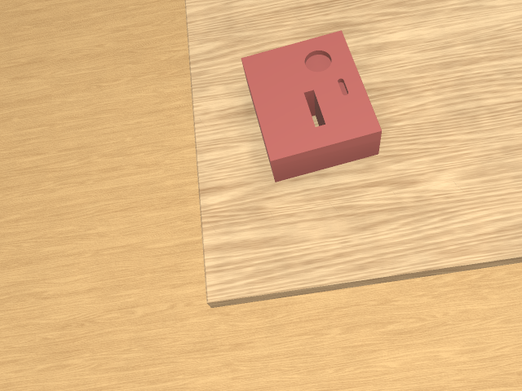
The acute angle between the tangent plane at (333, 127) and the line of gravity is 90 deg.
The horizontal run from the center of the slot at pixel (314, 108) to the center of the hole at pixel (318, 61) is 7 cm.
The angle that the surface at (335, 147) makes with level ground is 89 deg.
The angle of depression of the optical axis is 64 deg.
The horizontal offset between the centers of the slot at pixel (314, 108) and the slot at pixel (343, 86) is 5 cm.
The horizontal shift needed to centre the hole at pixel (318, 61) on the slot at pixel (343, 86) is 5 cm.
